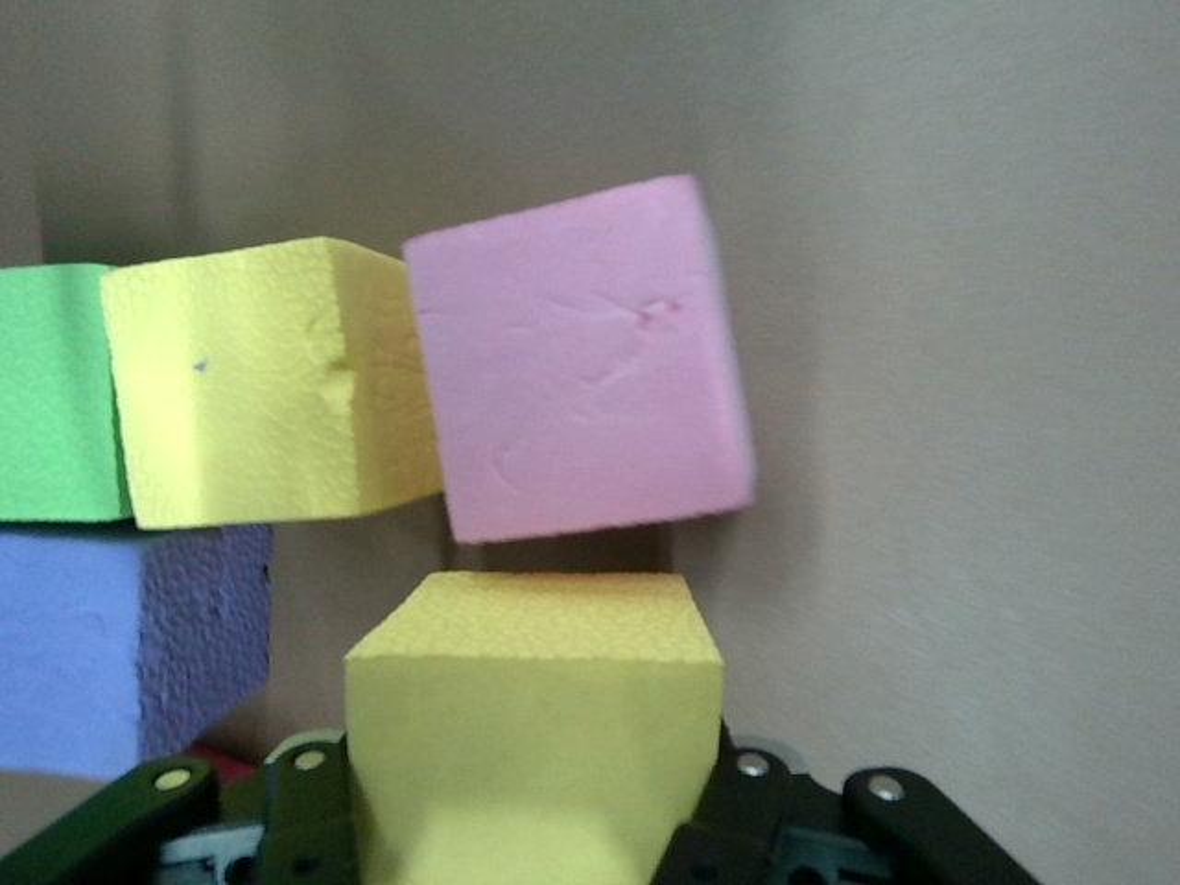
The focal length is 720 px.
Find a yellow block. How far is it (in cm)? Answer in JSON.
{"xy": [531, 708], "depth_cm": 11.6}
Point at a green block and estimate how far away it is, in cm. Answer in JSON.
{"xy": [56, 391], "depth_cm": 15.3}
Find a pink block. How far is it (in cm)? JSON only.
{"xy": [581, 382], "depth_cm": 13.4}
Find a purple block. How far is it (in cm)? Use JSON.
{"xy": [120, 637], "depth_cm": 16.3}
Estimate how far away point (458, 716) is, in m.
0.12
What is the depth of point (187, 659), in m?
0.18
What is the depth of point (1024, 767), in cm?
17.9
